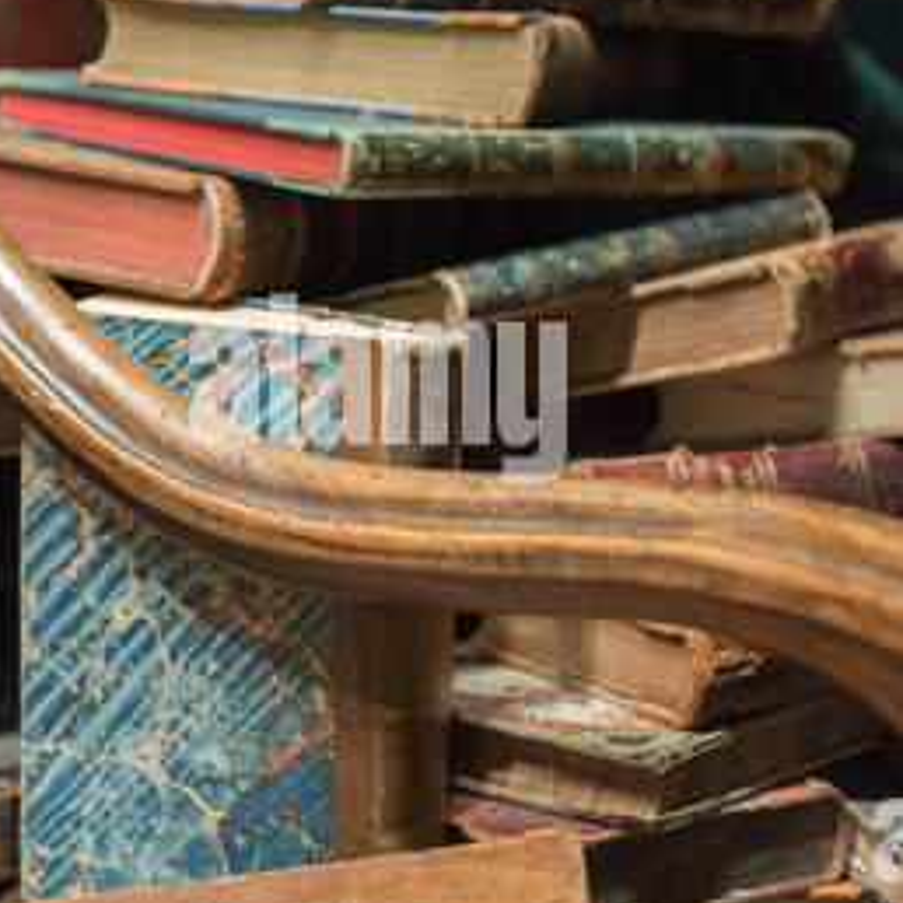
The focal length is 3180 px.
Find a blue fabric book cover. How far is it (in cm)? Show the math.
Pixel: (176, 645)
Edges: (148, 883), (211, 316)
Size in the image = sqrt((211 - 148)^2 + (883 - 316)^2) = 570 px
Physical size ≈ 17.0 cm
Depth = focal length * physical size / size in the image = 3180 * 17.0 / 570 = 94.8 cm
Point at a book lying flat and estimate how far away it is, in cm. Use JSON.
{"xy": [421, 145], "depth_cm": 93.6}
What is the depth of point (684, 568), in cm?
80.5
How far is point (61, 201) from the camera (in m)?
0.996
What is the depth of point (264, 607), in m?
0.930
